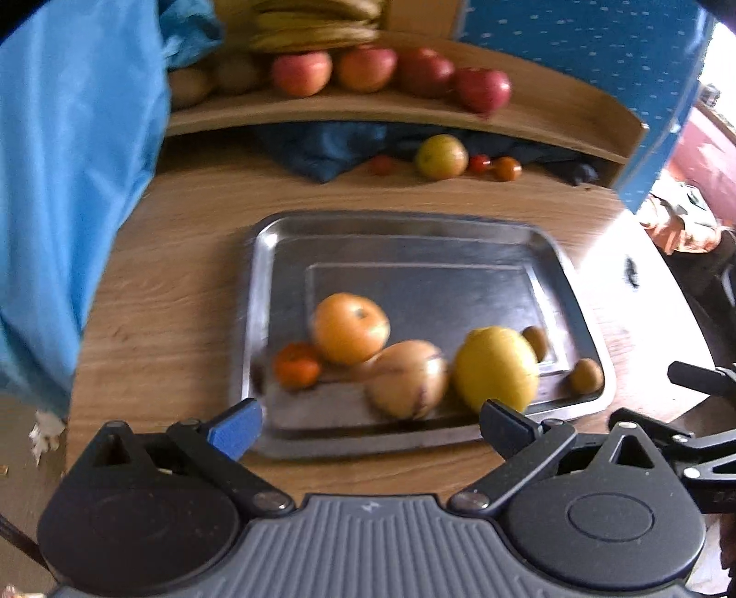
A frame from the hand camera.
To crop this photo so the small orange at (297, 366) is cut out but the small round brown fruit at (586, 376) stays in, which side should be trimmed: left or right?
Left
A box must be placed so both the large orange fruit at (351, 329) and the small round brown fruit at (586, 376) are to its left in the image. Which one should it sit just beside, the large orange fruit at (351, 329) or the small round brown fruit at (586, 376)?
The small round brown fruit
